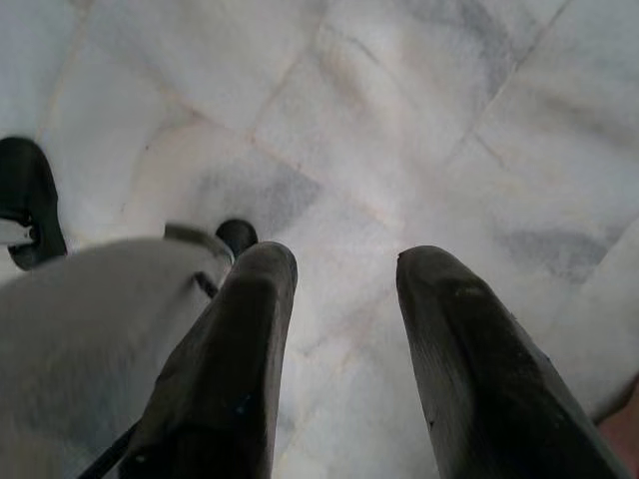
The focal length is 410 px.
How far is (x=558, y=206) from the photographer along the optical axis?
670mm

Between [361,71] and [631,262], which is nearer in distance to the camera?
[361,71]

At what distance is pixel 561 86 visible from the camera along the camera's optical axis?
0.635 m

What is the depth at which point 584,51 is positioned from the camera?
63.1 cm

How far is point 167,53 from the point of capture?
58.0cm

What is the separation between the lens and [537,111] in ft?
2.090

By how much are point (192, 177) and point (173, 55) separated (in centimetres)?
17.4

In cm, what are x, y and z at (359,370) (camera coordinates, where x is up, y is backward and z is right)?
(-23.1, -67.8, 7.4)

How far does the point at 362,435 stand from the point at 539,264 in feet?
1.383

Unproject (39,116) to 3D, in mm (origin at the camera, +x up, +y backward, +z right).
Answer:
(165, -574, -389)

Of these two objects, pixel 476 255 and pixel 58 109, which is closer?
pixel 58 109

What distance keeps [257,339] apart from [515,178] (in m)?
0.686

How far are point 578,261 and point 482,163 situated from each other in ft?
0.827

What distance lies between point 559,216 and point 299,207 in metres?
0.437

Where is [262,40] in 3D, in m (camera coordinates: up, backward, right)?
(0.279, -0.586, -0.077)

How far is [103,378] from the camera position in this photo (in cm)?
12.3

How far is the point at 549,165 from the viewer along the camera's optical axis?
2.148ft

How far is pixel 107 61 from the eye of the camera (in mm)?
574

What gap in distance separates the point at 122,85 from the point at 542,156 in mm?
653

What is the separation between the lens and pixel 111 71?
1.891 ft

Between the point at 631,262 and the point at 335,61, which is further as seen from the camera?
the point at 631,262
